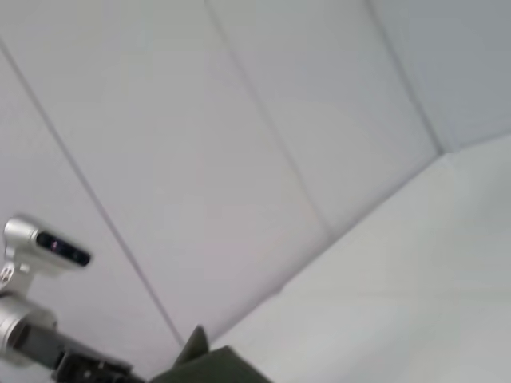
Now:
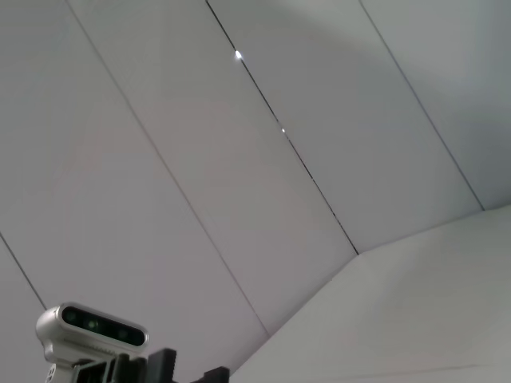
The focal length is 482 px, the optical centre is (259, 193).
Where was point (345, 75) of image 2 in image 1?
out of view
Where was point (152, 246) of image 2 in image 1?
[210, 132]
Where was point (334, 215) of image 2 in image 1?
[419, 105]
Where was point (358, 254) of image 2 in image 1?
[443, 154]
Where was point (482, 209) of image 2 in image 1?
out of view
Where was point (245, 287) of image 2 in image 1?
[312, 183]
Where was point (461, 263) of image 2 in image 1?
out of view
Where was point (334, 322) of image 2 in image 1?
[417, 225]
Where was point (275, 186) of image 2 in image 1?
[351, 69]
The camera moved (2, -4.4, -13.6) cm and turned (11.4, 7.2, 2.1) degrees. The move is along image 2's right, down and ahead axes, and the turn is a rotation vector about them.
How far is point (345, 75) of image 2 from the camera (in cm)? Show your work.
In image 1: out of view, so can't triangulate
Depth ≈ 121.7 cm
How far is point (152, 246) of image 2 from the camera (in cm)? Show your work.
In image 1: (210, 132)
Lens distortion: small
Corrected for the turn = (210, 132) rotated by (-11.4, -7.2, -2.1) degrees = (147, 231)
Disparity in y = 231 - 246 = -15 px
Pixels from centre = 231 - 193 = 38 px
Depth = (focal length × move down - pixels from centre × move ahead) / disparity = (482 × (-4.4) - 38 × (-13.6)) / (-15) = (-2120.8 - (-516.8)) / (-15) = -1604 / (-15) = 106.9 cm
